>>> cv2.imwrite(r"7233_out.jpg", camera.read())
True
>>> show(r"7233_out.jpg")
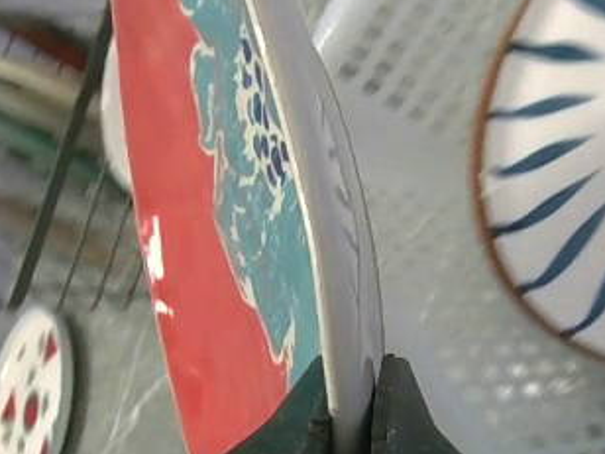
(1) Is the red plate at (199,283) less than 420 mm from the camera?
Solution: Yes
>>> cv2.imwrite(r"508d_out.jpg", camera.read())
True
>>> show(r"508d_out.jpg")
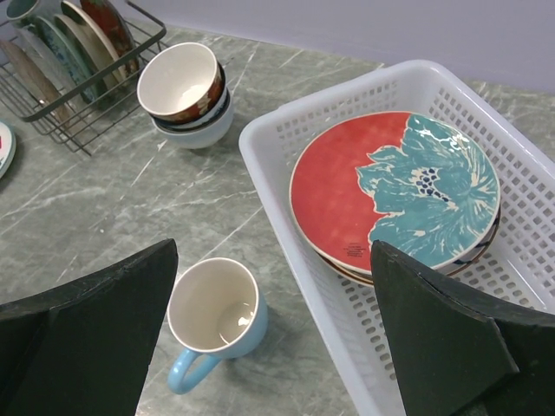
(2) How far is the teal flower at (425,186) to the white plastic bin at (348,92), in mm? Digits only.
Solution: 144
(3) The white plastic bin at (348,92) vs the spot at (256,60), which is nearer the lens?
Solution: white plastic bin at (348,92)
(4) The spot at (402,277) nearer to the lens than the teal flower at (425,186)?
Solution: Yes
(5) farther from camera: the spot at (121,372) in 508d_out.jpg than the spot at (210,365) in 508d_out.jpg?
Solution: No
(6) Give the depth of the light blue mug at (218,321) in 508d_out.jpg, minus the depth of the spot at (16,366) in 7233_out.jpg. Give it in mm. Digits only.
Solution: -464
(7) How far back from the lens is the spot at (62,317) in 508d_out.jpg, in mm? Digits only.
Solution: 74
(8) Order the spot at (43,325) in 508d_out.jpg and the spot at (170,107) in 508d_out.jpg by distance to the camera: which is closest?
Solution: spot at (43,325) in 508d_out.jpg
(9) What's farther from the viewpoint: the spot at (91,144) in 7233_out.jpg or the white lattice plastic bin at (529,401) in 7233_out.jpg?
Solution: spot at (91,144) in 7233_out.jpg
